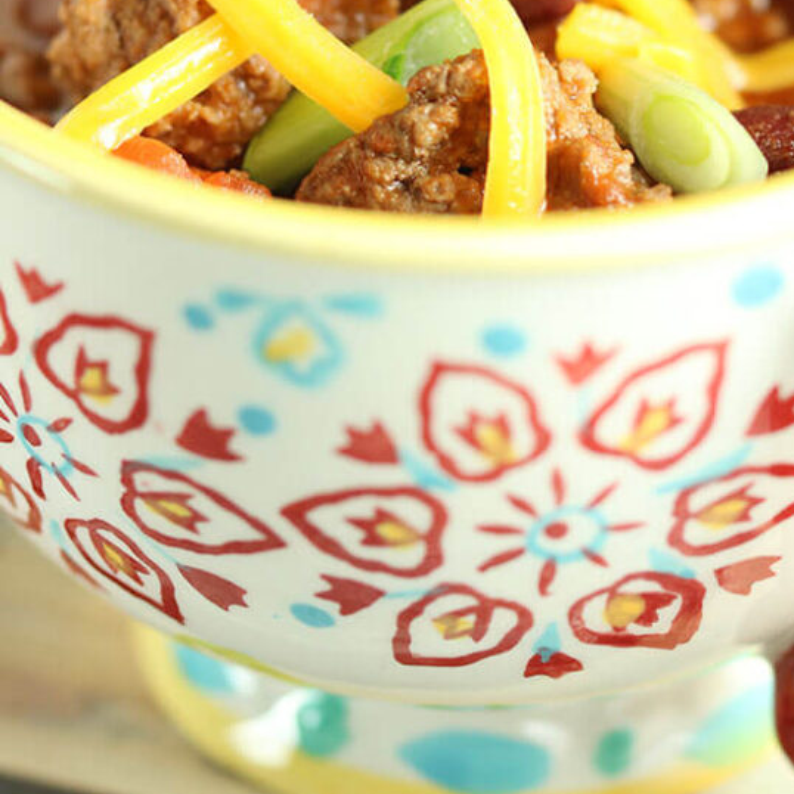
What's the range from the camera to the ground beef near [458, 149] (centimeters)?
Somewhere near 28.7 cm.
How far apart are the mug pedestal base near [462, 741] and the ground beef near [458, 149] in real space, point to point (centimeters)?
My estimate is 7.4 cm.
Tell me the distance from the viewpoint to the mug pedestal base near [462, 741]. I need it in centimeters.
Approximately 32.1 cm.
